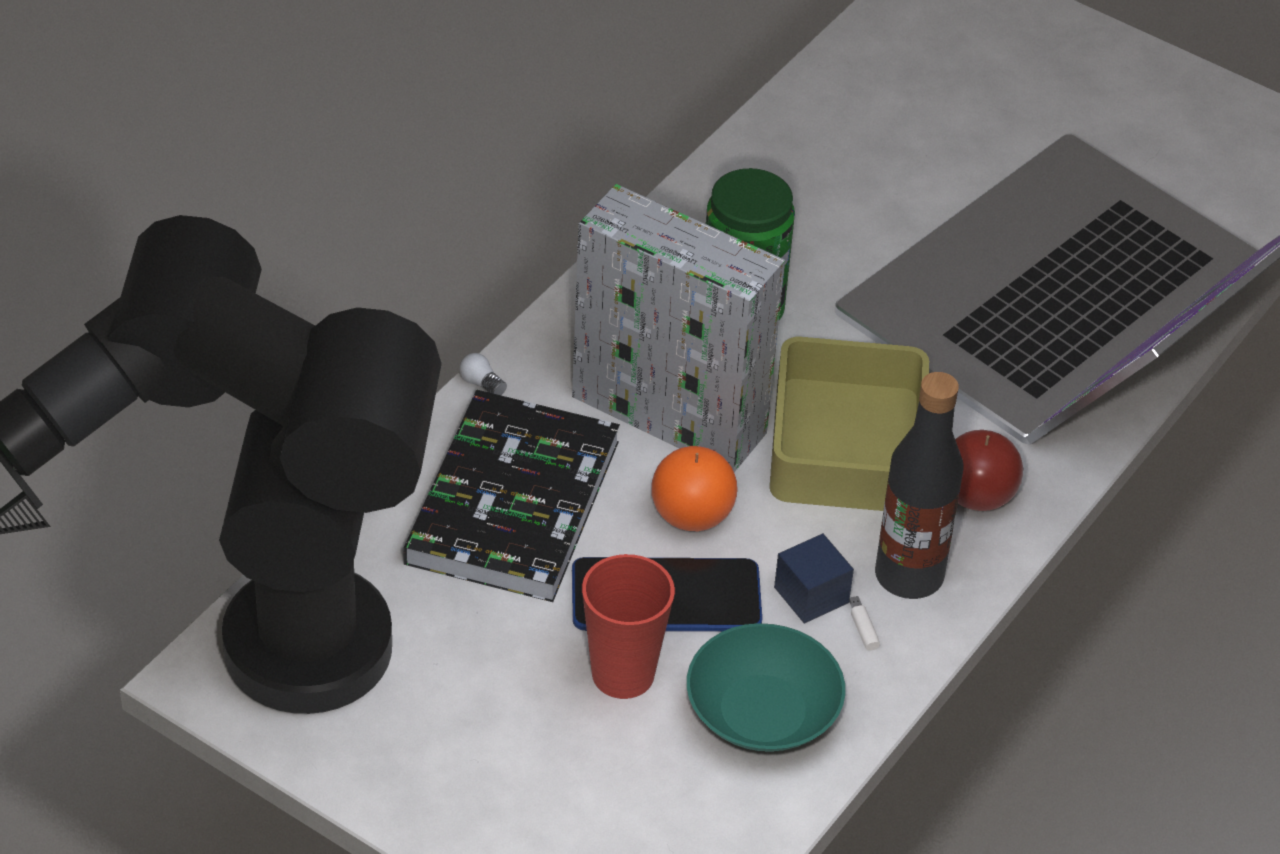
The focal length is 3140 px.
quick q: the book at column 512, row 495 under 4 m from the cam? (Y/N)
Y
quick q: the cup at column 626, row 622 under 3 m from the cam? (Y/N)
Y
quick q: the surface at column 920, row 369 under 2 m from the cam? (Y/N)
N
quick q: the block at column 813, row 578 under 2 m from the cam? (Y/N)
N
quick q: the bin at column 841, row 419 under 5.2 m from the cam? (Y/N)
Y
